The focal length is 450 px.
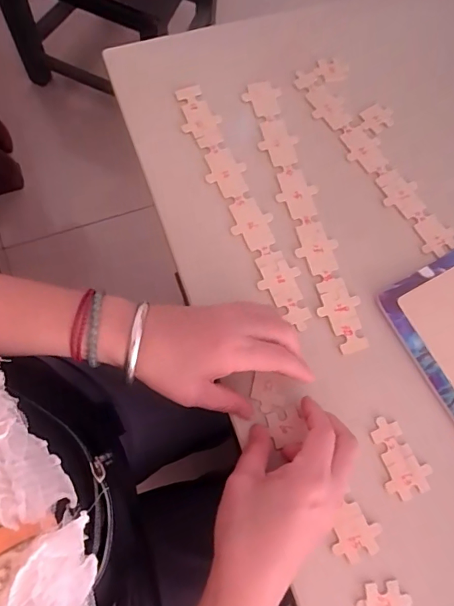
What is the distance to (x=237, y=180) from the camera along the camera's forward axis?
41.1 cm

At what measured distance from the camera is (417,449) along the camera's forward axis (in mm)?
354

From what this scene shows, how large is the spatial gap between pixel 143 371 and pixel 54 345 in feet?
0.202

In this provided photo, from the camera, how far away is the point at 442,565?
1.093 feet

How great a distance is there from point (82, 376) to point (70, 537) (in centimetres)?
18.6

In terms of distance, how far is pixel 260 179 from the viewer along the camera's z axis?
1.352ft

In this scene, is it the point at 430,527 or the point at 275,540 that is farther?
the point at 430,527

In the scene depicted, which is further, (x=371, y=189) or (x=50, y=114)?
(x=50, y=114)

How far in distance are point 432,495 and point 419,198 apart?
0.252m

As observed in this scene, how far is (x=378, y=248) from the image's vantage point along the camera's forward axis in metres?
0.399

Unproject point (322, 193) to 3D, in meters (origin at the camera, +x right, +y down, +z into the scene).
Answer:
(0.087, -0.100, 0.414)

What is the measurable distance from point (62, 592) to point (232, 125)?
381mm

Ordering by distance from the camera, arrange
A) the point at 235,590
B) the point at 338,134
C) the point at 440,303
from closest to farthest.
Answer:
the point at 235,590, the point at 440,303, the point at 338,134

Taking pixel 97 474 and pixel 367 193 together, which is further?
pixel 367 193

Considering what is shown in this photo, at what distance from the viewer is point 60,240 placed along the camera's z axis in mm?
952

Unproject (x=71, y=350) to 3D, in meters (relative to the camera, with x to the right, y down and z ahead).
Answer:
(-0.105, 0.032, 0.308)

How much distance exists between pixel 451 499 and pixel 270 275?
8.70 inches

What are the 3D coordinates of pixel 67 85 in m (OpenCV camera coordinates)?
(-0.379, -0.516, 1.081)

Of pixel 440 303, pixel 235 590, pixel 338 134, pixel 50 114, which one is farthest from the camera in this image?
pixel 50 114

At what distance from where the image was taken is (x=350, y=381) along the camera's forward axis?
36.7 centimetres

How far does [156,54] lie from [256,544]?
426mm

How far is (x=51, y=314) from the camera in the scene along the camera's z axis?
0.308 m

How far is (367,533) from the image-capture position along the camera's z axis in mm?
334
